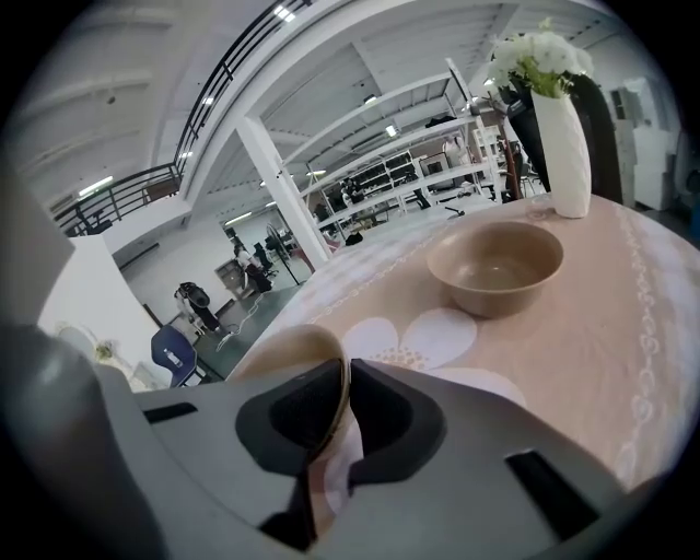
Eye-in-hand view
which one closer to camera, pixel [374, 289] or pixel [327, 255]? Closer: pixel [374, 289]
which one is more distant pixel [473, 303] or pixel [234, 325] Pixel [234, 325] is farther.
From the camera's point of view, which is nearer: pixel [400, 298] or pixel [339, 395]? pixel [339, 395]
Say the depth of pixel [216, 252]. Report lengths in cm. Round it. Around 385 centimeters.
